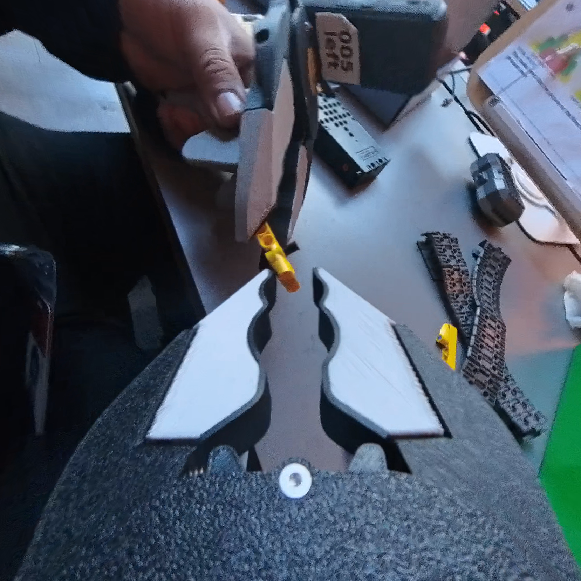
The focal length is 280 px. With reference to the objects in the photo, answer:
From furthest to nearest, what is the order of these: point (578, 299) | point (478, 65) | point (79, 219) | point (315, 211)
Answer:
1. point (478, 65)
2. point (578, 299)
3. point (79, 219)
4. point (315, 211)

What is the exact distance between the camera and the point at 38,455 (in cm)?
19.0

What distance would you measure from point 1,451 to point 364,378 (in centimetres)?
24.9

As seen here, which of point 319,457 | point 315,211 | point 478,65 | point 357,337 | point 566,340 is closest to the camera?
point 357,337

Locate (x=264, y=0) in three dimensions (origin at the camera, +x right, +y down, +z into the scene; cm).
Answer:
(-3.3, -38.5, 38.9)

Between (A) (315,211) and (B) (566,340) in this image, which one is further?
(B) (566,340)

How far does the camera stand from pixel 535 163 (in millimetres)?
356

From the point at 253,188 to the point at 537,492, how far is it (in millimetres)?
137

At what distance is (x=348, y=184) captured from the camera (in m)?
0.299

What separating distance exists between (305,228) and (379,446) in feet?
0.690

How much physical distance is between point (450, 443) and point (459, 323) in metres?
0.234

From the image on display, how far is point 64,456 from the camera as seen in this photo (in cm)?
19.4

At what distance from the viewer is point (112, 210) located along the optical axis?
324 mm

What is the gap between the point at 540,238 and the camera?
413 mm

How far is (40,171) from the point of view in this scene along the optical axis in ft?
0.950

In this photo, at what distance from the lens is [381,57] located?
0.180 meters

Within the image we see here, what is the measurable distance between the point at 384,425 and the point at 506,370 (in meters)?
0.263

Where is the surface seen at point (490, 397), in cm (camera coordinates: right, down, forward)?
(16.7, 8.9, 22.8)

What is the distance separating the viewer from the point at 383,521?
4.5 cm

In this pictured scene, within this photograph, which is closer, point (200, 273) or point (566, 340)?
point (200, 273)

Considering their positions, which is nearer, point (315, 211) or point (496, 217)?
point (315, 211)

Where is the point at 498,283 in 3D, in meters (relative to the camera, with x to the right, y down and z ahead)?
(0.234, -0.008, 0.310)

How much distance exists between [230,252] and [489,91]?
17.45 inches
